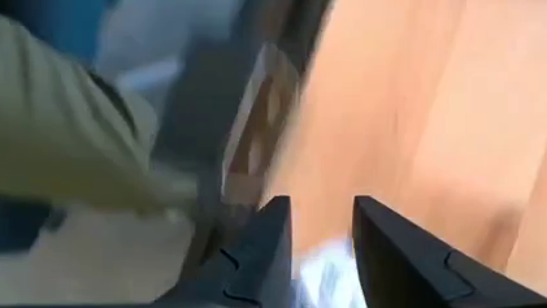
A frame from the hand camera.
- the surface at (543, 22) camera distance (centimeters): 15
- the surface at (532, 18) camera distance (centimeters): 15
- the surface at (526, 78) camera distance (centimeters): 15
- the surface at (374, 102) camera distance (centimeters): 17
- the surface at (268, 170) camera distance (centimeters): 17
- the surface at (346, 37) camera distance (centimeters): 17
